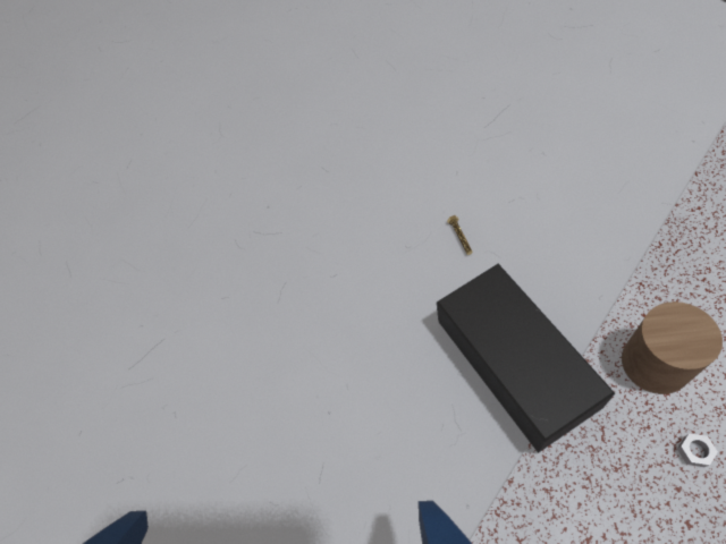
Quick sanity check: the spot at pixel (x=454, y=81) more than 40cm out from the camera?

no

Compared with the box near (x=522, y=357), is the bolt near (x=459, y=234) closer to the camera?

no

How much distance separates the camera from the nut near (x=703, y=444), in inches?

roughly 7.3in

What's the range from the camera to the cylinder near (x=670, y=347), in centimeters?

roughly 17.8cm

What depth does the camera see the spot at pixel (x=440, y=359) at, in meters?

roughly 0.220m

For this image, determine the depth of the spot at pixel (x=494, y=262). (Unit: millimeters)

roughly 237mm

